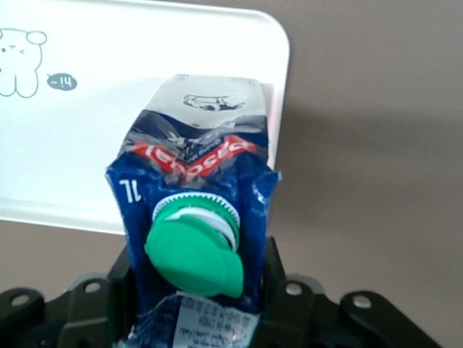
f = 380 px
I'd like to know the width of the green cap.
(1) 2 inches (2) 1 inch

(2) 1 inch

